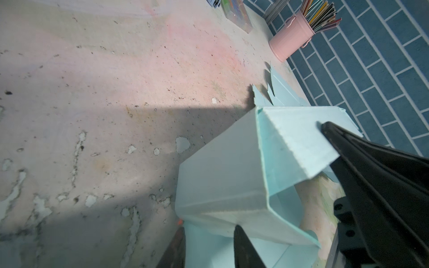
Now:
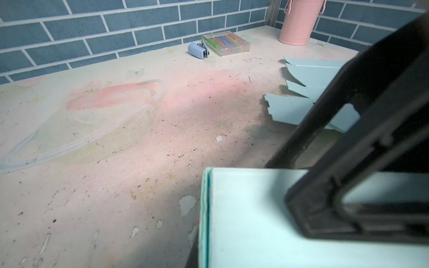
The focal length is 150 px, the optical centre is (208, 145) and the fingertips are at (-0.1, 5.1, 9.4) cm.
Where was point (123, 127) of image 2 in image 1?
[115, 21]
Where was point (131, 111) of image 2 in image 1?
[126, 6]
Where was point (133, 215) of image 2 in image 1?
[130, 133]
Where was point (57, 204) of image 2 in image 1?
[11, 72]
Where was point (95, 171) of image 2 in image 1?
[75, 57]
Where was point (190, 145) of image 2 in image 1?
[190, 92]
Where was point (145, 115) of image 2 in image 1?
[144, 26]
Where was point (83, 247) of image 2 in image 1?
[66, 144]
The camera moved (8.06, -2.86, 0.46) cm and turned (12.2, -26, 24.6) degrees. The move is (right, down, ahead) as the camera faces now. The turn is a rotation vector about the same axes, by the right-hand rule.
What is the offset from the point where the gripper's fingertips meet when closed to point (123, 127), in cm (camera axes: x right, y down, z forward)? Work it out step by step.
Match in image 1: (115, 21)
Lens distortion: small
With the camera's turn undone = (115, 21) rotated by (-12.2, 26, -24.6) degrees = (172, 106)
Shift in x = 172 - 123 = 49 px
Pixels from centre = 172 - 208 = -36 px
Depth = (focal length * move right - pixels from centre * move ahead) / shift = (150 * 8.06 - (-36) * 0.46) / 49 = (1209 - (-16.56)) / 49 = 1225.56 / 49 = 25.0 cm
Right of the camera = (x - centre x) * depth / focal length = (123 - 208) * 25.0 / 150 = -14.2 cm
Down from the camera = (y - centre y) * depth / focal length = (127 - 145) * 25.0 / 150 = -3.0 cm
Offset = (right, down, depth) - fingertips = (-14.2, -3.0, 25.0) - (-0.1, 5.1, 9.4) = (-14.1, -8.1, 15.6) cm
Between the fingers? no
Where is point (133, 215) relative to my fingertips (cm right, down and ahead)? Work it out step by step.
Match in image 1: (130, 133)
Lens distortion: small
With the camera's turn undone = (130, 133) rotated by (-12.2, 26, -24.6) degrees = (210, 181)
Shift in x = 210 - 133 = 77 px
Pixels from centre = 210 - 208 = 2 px
Depth = (focal length * move right - pixels from centre * move ahead) / shift = (150 * 8.06 - 2 * 0.46) / 77 = (1209 - 0.92) / 77 = 1208.08 / 77 = 15.7 cm
Right of the camera ≈ -7.8 cm
Down from the camera ≈ 6.7 cm
Offset = (right, down, depth) - fingertips = (-7.8, 6.7, 15.7) - (-0.1, 5.1, 9.4) = (-7.7, 1.6, 6.3) cm
Between the fingers? no
